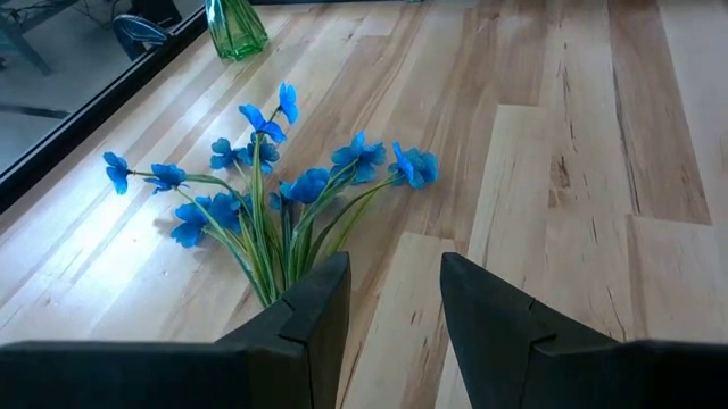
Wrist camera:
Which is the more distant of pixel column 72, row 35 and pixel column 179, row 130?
Pixel column 72, row 35

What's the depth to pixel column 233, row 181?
Approx. 30.9 cm

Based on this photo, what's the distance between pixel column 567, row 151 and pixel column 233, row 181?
Approx. 26.2 cm

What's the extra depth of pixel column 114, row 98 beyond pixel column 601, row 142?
Approx. 15.6 cm

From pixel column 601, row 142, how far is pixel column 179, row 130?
Approx. 38.0 cm

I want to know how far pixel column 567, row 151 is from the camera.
Approx. 26.8 cm

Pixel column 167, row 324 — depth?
Approx. 23.5 cm

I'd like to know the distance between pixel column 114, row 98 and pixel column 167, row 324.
Approx. 32.2 cm

